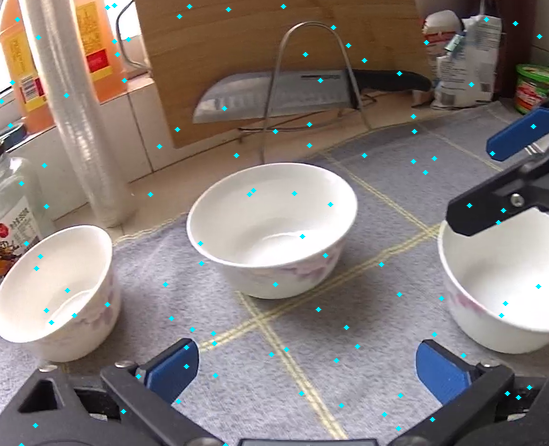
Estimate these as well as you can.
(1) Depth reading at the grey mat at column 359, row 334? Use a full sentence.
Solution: The depth at the grey mat at column 359, row 334 is 20.5 cm.
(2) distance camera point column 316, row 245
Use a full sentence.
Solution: The picture puts point column 316, row 245 at a depth of 26.4 cm.
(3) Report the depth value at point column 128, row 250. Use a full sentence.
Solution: Point column 128, row 250 lies at roughly 29.6 cm from the camera.
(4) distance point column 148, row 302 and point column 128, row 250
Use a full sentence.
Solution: distance from point column 148, row 302 to point column 128, row 250 is roughly 7.0 cm
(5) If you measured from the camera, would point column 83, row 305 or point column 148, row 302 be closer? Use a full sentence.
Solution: Measured from the camera, the closer of point column 83, row 305 and point column 148, row 302 is point column 83, row 305.
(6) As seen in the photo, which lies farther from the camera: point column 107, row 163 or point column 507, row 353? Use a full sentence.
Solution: Of the pair point column 107, row 163 and point column 507, row 353, the one farther out is point column 107, row 163.
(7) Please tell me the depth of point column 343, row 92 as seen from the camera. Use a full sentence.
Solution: Relative to the camera, point column 343, row 92 sits at a depth of 37.5 cm.
